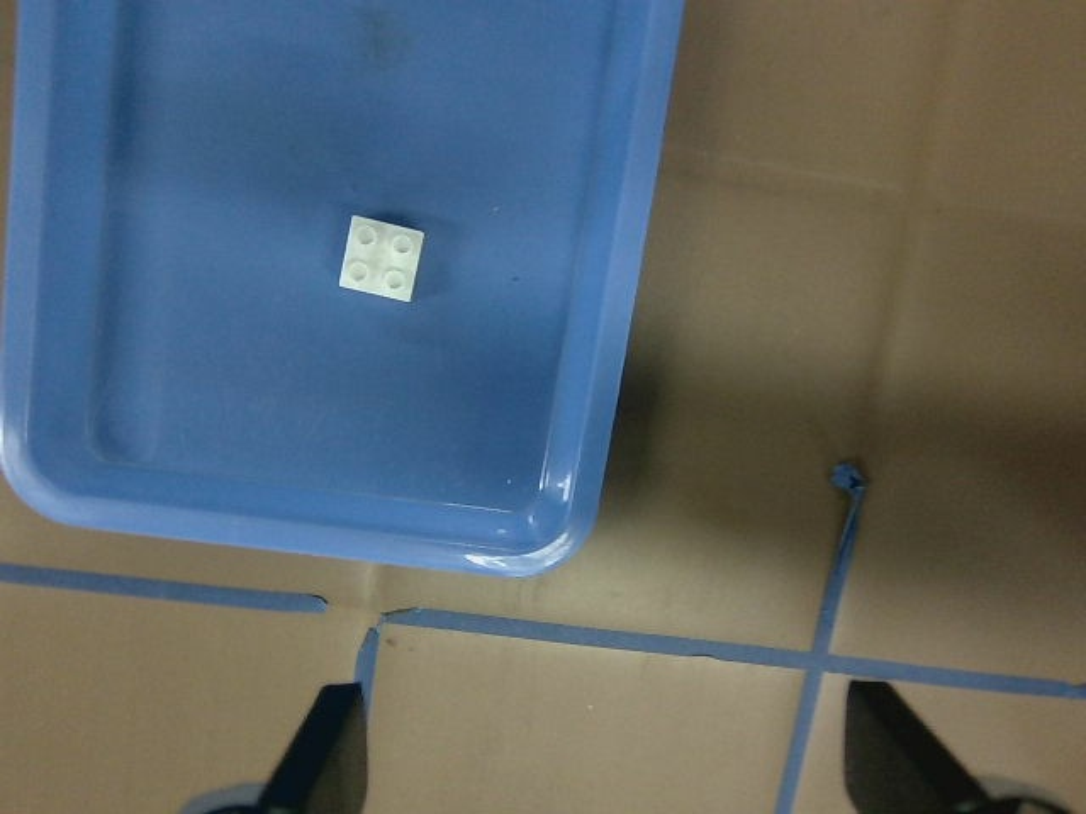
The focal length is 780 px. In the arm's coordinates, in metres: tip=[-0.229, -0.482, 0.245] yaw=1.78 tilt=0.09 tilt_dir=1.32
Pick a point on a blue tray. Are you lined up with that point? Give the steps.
Blue tray: at (201, 390)
Spot straight below the gripper: (533, 449)
Gap right in the picture ≈ -0.166 m
Gap up in the picture ≈ 0.034 m
Picture right, in the arm's axes = (cos(yaw), sin(yaw)) = (cos(1.78), sin(1.78)) = (-0.208, 0.978)
Picture up, in the arm's axes = (-sin(yaw), cos(yaw)) = (-0.978, -0.208)
Move = gap right × picture right + gap up × picture up = -0.166 × (-0.208, 0.978) + 0.034 × (-0.978, -0.208) = (0.001, -0.169) m
Goal = tip + move = (-0.229, -0.482) + (0.001, -0.169) = (-0.228, -0.651) m
Distance to move = √(0.001² + (-0.169)²) = 0.169 m
Lined up (within 0.02 m)? 0.169 ≥ 0.02, so no
